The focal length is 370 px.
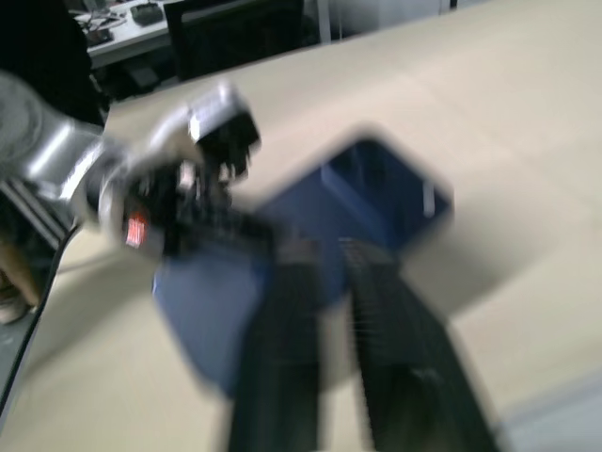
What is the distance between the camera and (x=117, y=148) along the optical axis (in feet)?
0.82

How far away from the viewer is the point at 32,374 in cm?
26.9

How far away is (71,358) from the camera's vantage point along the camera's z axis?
0.27 meters

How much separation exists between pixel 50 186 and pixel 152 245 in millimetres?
100

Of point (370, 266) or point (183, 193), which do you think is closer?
point (370, 266)

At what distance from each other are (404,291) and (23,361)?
0.32 metres

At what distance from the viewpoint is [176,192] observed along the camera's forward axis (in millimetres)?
215

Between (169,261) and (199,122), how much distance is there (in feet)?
0.29

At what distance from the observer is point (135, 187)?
210 mm

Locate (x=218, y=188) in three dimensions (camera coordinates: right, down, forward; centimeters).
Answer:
(-4.8, -2.3, 23.1)

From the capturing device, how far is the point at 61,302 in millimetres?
319

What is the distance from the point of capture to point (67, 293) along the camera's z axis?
32.6cm

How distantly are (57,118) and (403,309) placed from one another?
295mm

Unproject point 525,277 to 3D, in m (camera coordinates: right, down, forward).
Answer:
(0.139, 0.031, 0.223)

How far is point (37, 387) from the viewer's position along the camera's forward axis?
0.26 meters

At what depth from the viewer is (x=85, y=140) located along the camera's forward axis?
0.25 metres

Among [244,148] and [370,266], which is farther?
[244,148]

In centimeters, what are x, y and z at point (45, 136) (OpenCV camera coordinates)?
(-17.6, -6.3, 25.8)

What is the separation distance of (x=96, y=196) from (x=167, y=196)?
2.26 inches

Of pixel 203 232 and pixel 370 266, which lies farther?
pixel 203 232

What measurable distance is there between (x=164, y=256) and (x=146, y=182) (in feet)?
0.14
